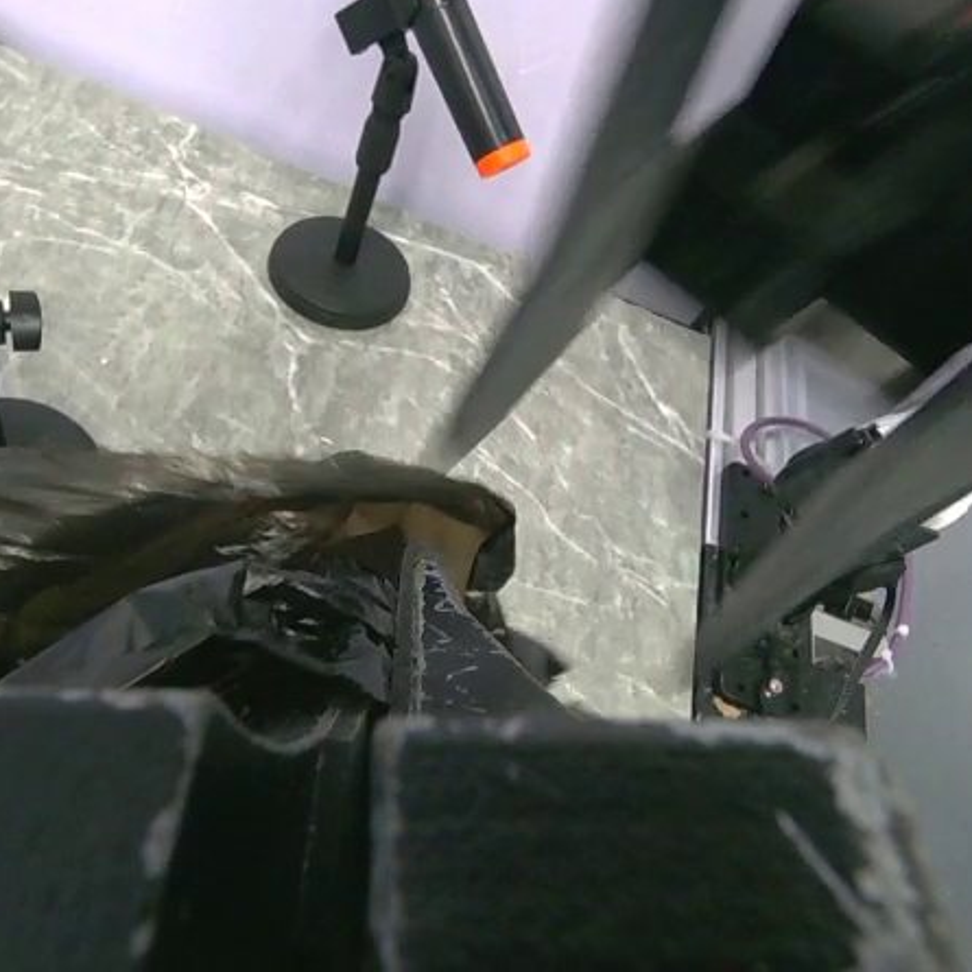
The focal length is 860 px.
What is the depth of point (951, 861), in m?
0.531
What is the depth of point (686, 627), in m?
0.579
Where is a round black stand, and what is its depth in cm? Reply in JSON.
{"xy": [359, 295], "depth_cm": 64.8}
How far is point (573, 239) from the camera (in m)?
0.170
